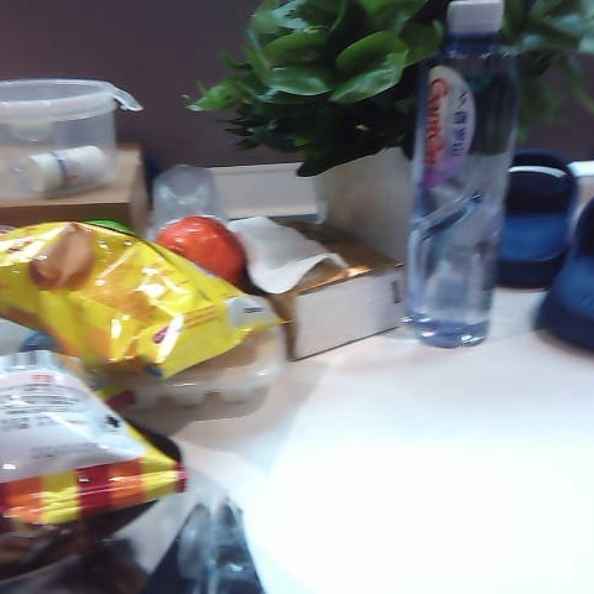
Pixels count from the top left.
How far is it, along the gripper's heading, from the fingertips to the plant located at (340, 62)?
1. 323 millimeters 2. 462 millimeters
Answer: 1
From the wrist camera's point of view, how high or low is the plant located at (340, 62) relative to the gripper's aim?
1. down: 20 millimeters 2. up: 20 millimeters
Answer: 2
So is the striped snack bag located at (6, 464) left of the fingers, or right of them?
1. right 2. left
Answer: 2
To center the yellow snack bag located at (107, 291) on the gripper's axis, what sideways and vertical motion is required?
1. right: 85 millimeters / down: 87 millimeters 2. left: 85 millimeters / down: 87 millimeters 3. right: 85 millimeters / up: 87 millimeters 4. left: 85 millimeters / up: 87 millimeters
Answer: 2
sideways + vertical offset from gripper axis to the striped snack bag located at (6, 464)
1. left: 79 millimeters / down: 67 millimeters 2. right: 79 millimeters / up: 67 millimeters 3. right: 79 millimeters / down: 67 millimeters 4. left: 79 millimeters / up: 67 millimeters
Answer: 1
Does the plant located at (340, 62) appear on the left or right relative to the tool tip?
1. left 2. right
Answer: 2
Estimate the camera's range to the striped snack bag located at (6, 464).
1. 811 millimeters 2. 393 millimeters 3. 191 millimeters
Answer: 3
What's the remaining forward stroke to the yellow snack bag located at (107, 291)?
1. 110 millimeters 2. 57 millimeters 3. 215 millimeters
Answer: 3
